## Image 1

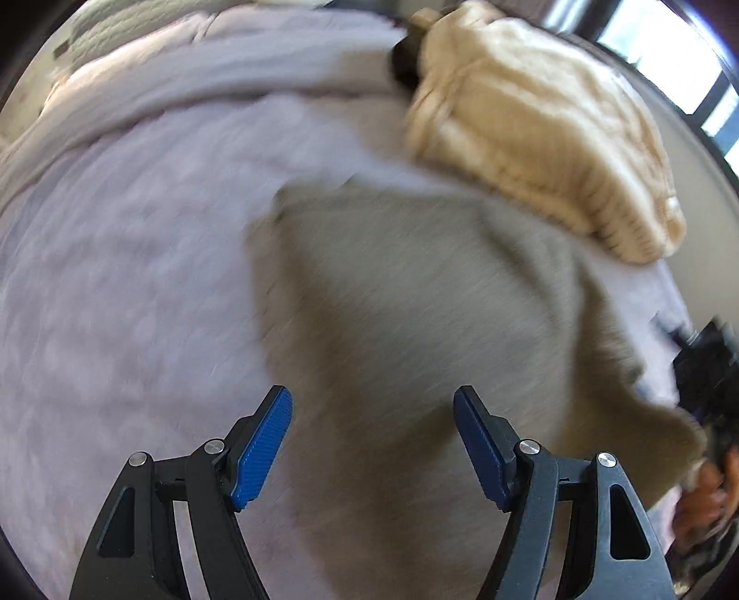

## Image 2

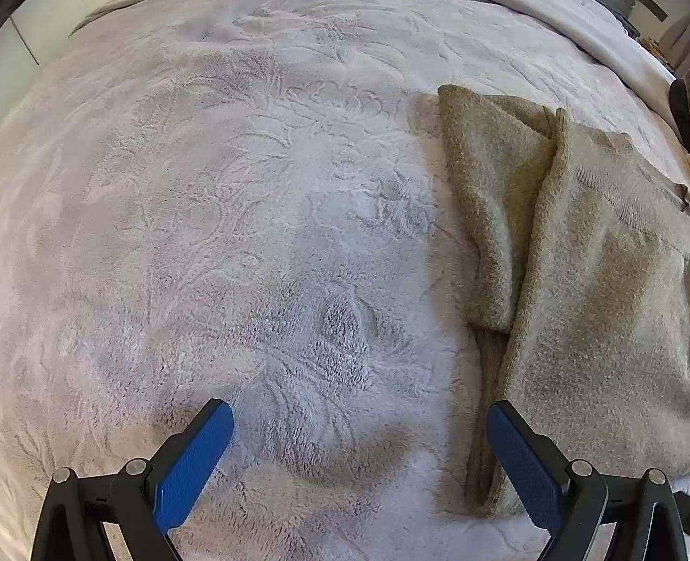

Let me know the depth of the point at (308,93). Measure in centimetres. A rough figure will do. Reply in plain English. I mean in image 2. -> 18 centimeters, roughly.
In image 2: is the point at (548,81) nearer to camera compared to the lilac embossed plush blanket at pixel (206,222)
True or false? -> False.
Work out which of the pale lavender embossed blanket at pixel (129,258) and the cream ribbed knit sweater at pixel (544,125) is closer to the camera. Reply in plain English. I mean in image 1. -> The pale lavender embossed blanket sits closer.
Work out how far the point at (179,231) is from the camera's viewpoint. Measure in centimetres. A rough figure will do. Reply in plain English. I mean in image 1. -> Roughly 17 centimeters from the viewpoint.
